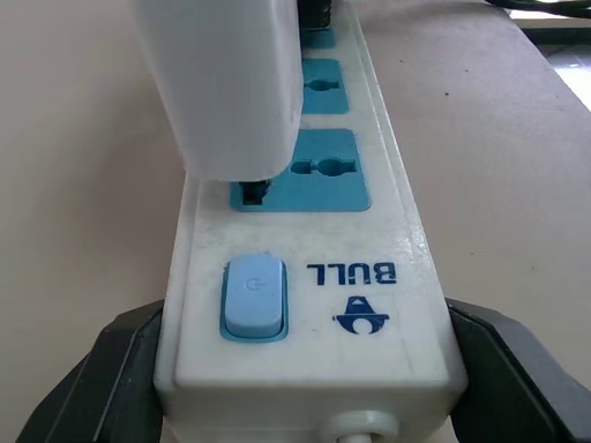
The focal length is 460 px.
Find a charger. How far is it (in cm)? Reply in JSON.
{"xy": [227, 80], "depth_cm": 7.4}
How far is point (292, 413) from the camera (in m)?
0.085
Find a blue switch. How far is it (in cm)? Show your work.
Pixel: (252, 298)
Endpoints: (222, 297), (285, 297)
Size in the image = 285 - 222 = 63 px
Real size ~ 1.2 cm
Depth = focal length * real size / size in the image = 460 * 1.2 / 63 = 8.8 cm
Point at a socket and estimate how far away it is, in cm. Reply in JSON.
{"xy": [319, 174], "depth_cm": 11.4}
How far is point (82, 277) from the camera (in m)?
0.132
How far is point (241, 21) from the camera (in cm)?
6.7
